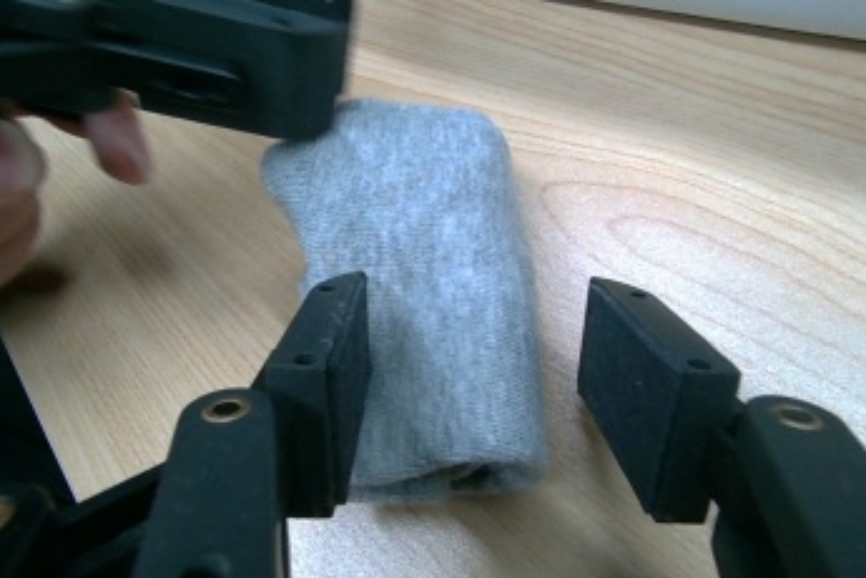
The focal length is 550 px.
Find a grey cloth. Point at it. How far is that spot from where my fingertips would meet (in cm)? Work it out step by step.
Where the fingertips would meet: pixel (474, 333), depth ≈ 11.2 cm
Grey cloth: pixel (392, 192), depth ≈ 10.1 cm
Ahead = object depth − fingertip depth = 10.1 − 11.2 = -1.1 cm
Right of the fingertips ≈ -1.6 cm
Down from the fingertips ≈ -2.7 cm
Straight-line distance = √(ahead² + right² + down²) = √((-1.1)² + (-1.6)² + (-2.7)²) = 3.3 cm
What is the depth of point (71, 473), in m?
0.143
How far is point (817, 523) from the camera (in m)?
0.049
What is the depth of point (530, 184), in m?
0.146
